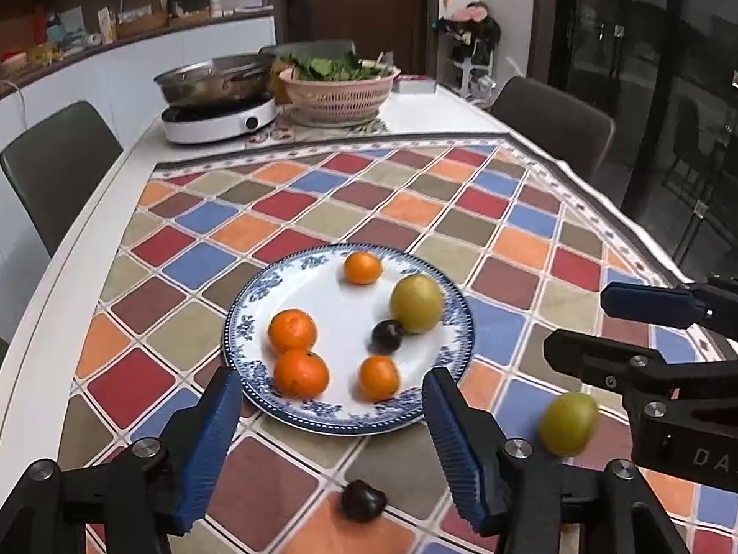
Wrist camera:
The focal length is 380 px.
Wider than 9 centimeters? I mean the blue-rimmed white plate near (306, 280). yes
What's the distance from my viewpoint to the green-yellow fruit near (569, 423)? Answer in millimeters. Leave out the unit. 210
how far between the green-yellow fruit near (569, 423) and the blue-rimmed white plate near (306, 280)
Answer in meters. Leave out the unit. 0.271
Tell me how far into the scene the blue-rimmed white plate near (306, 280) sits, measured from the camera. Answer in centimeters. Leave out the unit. 38.1
